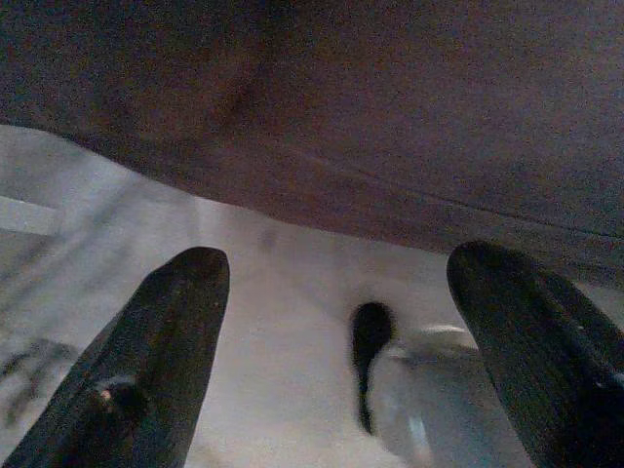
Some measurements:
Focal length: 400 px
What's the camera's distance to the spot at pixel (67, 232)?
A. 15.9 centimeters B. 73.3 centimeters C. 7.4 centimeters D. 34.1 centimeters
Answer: B
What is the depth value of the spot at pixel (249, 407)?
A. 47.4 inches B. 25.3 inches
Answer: B
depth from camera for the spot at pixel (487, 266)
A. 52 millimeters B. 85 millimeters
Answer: B
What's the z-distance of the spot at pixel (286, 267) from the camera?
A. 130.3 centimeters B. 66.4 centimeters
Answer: B
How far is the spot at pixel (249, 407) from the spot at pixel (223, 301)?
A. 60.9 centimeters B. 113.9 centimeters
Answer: A
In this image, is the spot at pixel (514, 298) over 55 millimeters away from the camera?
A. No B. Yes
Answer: B
